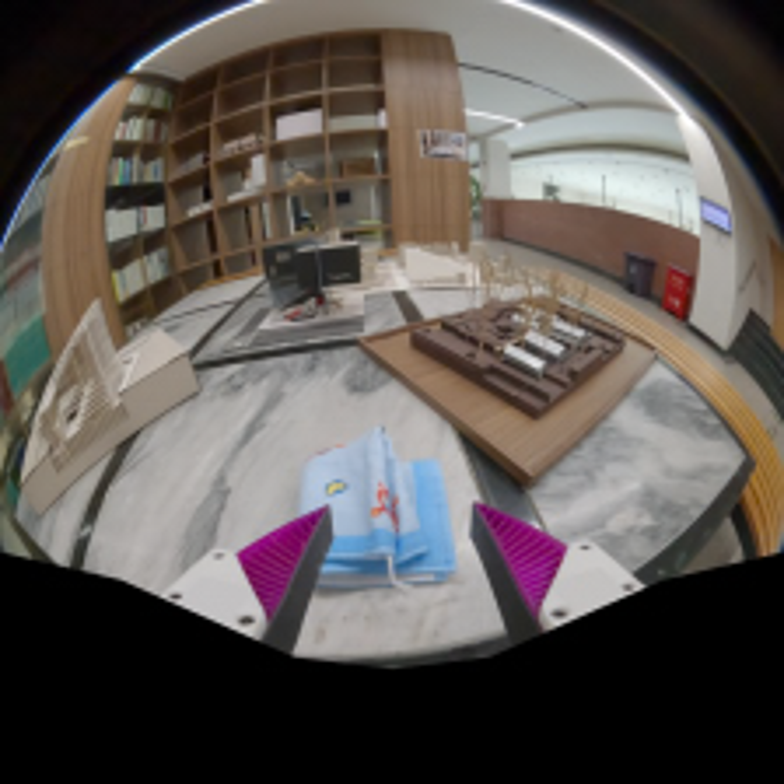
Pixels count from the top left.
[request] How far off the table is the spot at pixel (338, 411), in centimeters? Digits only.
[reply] 0.0
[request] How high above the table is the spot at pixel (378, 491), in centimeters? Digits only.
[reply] 5.9
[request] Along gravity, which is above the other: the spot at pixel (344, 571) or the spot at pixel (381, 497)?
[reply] spot at pixel (381, 497)
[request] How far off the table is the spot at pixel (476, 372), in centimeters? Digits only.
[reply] 2.5
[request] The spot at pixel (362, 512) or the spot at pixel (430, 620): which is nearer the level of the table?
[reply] spot at pixel (430, 620)
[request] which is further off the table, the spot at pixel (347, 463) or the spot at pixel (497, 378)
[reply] spot at pixel (347, 463)
